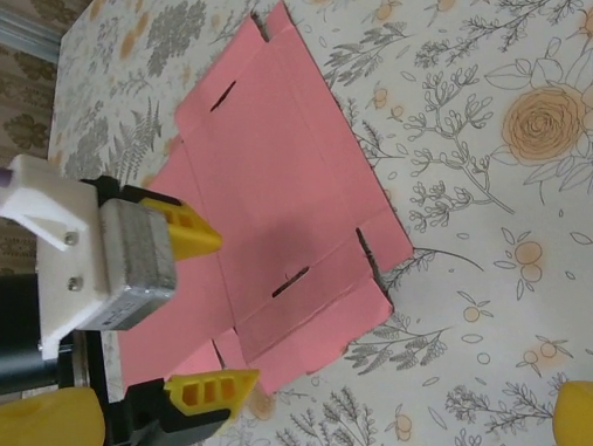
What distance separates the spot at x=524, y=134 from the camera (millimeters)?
227 mm

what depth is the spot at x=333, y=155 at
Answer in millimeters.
318 mm

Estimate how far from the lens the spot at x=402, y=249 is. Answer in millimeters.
266 mm

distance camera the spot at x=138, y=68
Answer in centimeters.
58.2 cm

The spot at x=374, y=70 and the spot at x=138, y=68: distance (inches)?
15.1 in

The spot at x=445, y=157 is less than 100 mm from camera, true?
no

